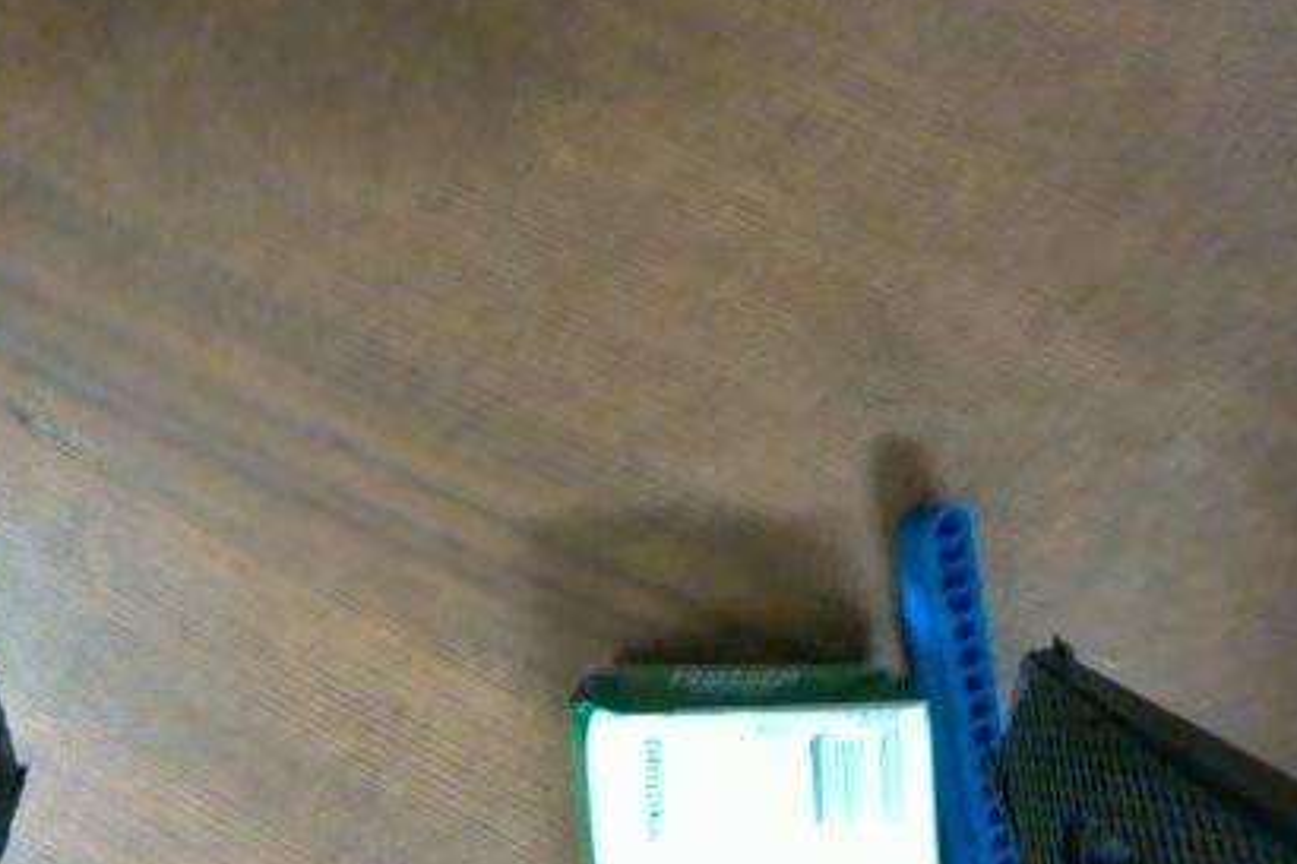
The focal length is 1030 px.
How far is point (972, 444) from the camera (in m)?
0.18
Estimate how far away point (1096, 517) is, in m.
0.18
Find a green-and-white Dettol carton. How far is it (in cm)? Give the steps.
Location: (754, 764)
Endpoints: (580, 791), (931, 791)
Apparent span = 931 − 580 = 351 px
Real span ≈ 5.3 cm
Distance from the camera = focal length × real span ÷ apparent span = 1030 × 5.3 ÷ 351 = 15.6 cm
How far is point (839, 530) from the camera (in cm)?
18.5
